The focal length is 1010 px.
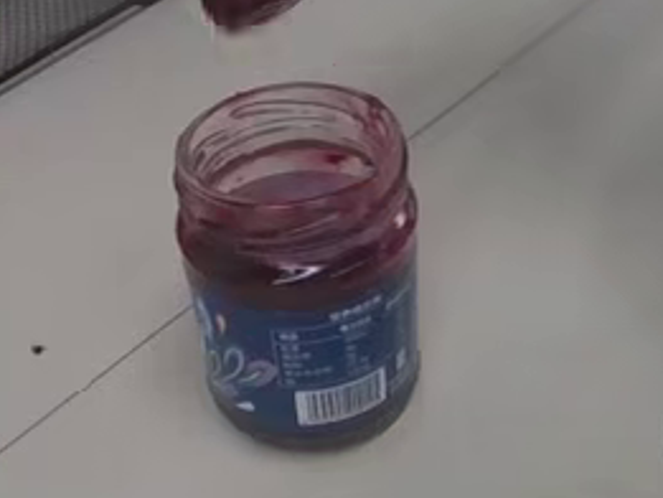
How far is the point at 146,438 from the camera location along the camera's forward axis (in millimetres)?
270

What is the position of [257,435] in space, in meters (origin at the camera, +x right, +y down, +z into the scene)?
(-0.019, 0.049, 0.260)

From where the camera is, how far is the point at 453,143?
369 millimetres

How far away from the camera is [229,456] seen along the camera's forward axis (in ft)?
0.864

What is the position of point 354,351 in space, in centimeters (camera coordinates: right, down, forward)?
(0.5, 2.5, 23.9)

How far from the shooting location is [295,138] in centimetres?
23.5

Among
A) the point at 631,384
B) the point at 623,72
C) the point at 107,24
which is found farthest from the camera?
the point at 107,24

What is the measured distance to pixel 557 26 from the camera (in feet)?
1.410

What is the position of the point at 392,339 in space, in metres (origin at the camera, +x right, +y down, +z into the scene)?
(0.015, 0.022, 0.246)

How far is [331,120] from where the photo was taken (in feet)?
0.780

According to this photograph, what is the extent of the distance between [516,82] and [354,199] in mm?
194

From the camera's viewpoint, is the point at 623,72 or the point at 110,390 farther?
the point at 623,72

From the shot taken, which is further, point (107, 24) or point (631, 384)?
point (107, 24)

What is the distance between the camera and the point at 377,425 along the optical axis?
261 mm

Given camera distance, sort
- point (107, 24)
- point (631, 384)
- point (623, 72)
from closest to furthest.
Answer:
point (631, 384) → point (623, 72) → point (107, 24)

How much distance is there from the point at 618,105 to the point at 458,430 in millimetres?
168

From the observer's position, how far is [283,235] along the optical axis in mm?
217

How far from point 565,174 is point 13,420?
0.647 ft

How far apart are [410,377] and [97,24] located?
26.4 cm

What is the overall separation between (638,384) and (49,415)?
0.533ft

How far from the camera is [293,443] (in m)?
0.258
